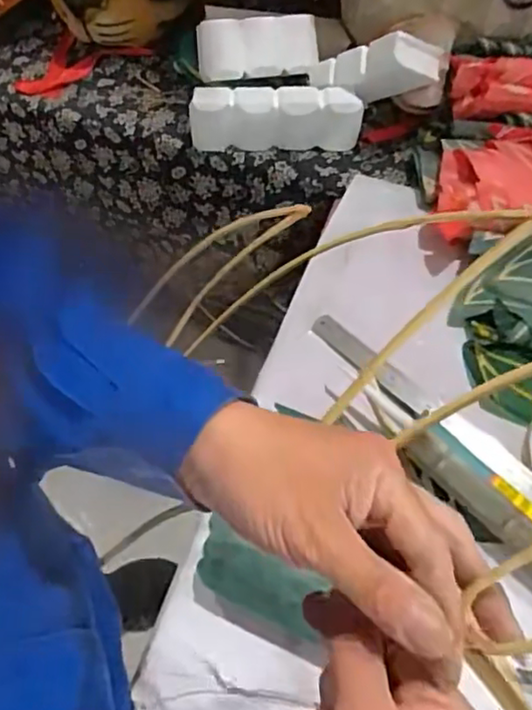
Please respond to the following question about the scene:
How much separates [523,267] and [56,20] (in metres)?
1.082

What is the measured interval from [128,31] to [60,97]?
0.190m

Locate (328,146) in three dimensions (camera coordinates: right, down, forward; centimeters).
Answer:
(10.1, -36.0, 102.6)

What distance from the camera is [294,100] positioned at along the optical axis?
96.5cm

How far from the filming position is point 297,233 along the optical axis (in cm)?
107.4

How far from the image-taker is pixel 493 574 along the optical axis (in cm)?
33.3

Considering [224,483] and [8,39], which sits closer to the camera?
[224,483]

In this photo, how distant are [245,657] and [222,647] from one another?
2.4 centimetres

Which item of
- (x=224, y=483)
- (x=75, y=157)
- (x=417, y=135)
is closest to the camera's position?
(x=224, y=483)

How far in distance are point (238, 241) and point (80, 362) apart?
34.36 inches

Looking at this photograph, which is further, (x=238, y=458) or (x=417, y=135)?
(x=417, y=135)

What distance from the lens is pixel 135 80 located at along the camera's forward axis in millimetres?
1128

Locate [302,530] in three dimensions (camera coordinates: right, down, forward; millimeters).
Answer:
(12, 71, 296)

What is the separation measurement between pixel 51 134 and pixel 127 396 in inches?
38.69

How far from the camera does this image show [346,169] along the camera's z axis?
3.308ft

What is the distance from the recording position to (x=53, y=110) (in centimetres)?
108.5

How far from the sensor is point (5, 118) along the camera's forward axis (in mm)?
1129

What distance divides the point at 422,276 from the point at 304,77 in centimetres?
39.9

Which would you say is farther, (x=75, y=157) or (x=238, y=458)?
(x=75, y=157)

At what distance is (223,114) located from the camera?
96.4 centimetres

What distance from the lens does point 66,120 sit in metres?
1.076

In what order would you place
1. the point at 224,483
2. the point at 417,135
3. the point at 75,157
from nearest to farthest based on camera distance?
the point at 224,483
the point at 417,135
the point at 75,157

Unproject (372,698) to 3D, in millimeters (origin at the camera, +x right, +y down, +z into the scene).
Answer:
(38, 131, 294)
